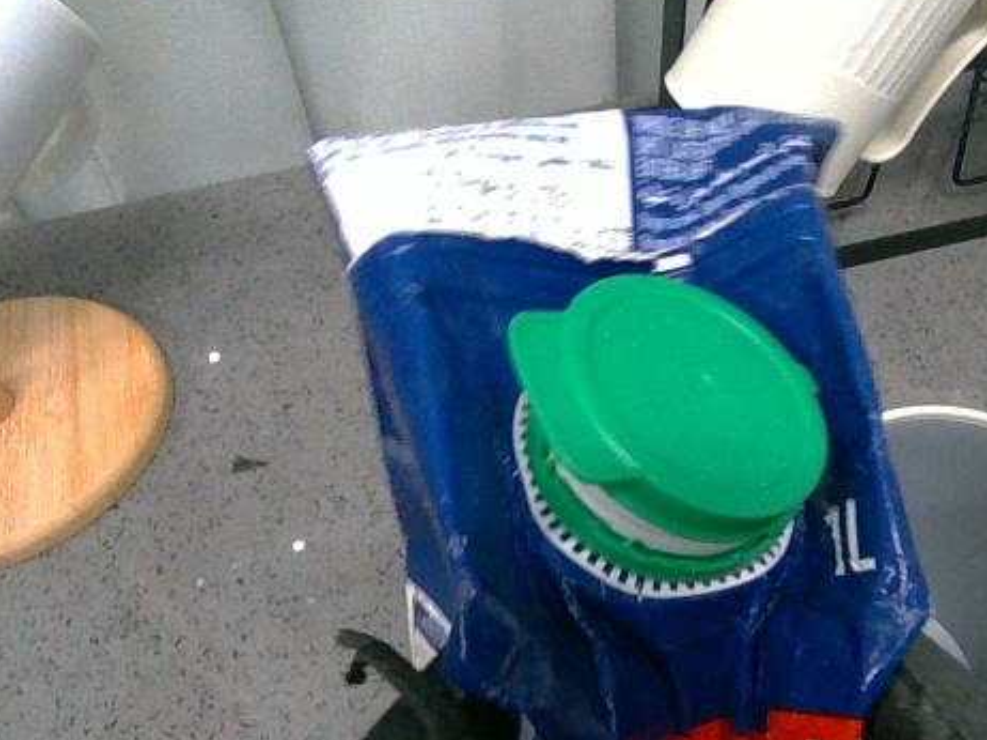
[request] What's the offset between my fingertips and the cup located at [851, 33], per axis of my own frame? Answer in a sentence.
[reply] Getting the fingertips onto the cup located at [851, 33] requires moving 3.0 inches to the right, 2.0 inches up and 9.4 inches forward.
